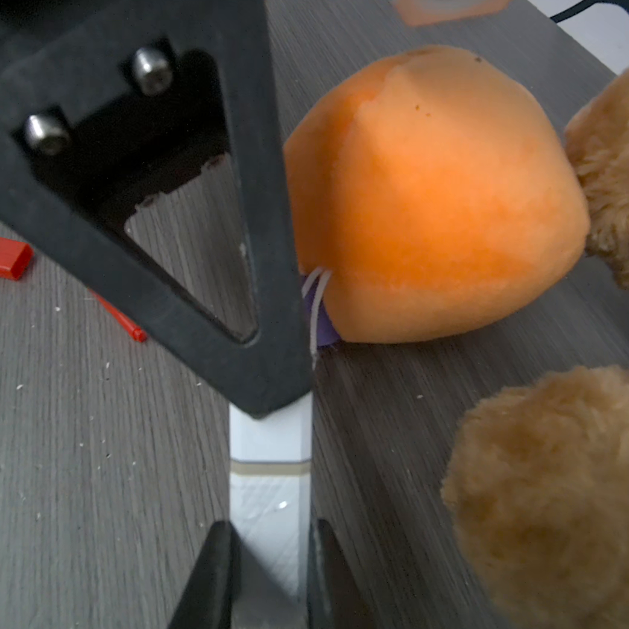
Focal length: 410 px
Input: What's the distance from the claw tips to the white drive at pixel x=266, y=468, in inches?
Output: 0.8 inches.
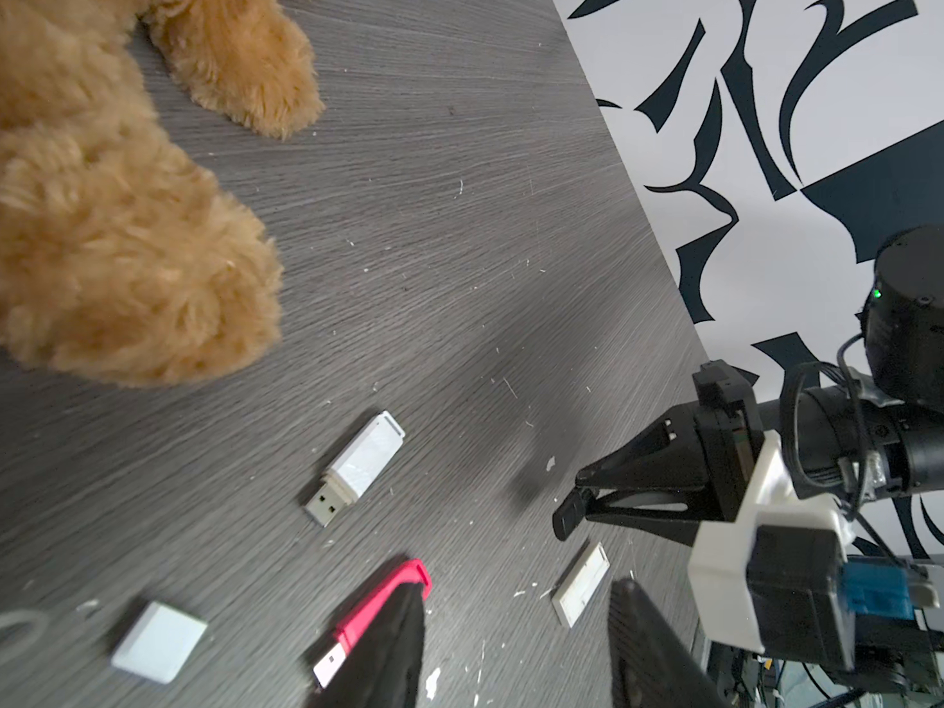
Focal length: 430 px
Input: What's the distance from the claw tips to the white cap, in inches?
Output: 4.6 inches.
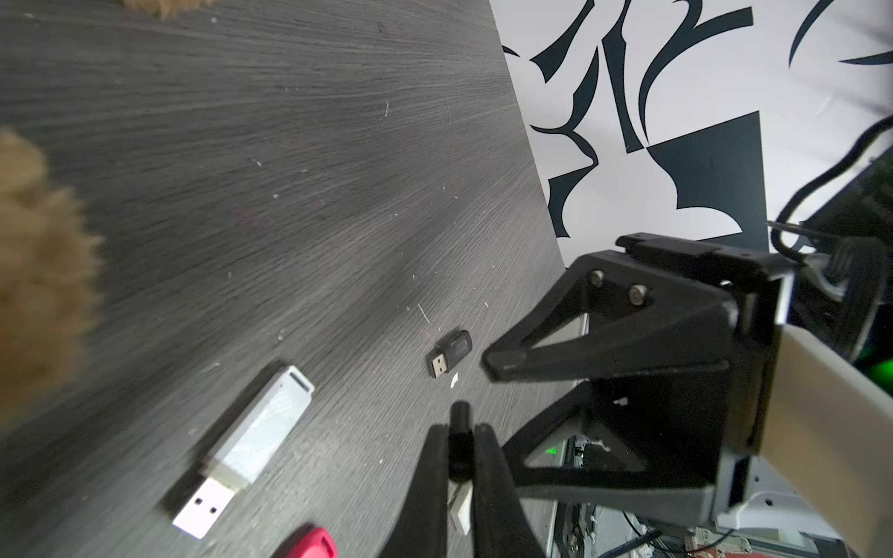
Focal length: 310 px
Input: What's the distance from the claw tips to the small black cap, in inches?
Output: 0.5 inches.
